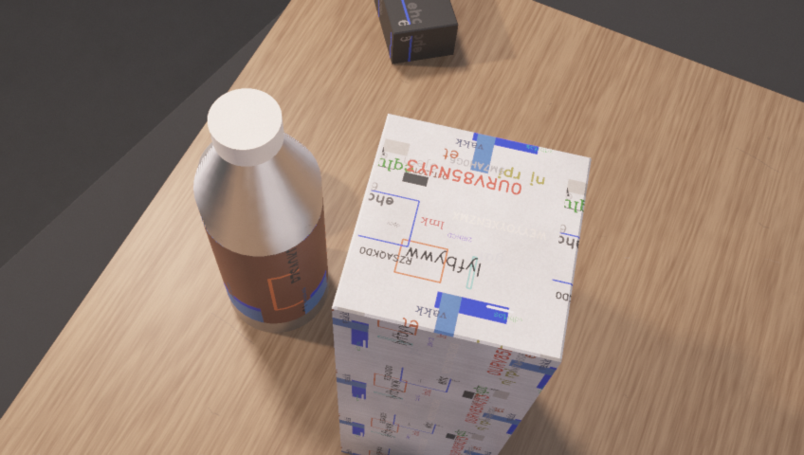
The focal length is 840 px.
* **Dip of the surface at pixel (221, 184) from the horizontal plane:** 64 degrees
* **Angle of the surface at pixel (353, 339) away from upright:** 0 degrees
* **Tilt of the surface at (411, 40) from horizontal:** 90 degrees
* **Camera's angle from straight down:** 27 degrees
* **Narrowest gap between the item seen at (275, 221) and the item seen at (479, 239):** 1.2 in
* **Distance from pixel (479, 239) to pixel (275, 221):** 4.8 in
